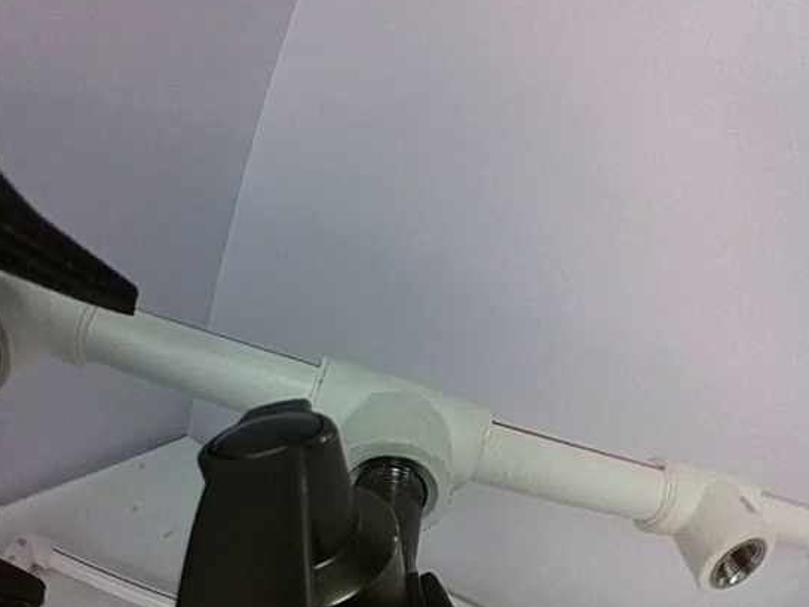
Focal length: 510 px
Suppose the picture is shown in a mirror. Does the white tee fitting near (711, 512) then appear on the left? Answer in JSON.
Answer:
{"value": "yes"}
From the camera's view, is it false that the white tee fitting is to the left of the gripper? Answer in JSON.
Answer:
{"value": "yes"}
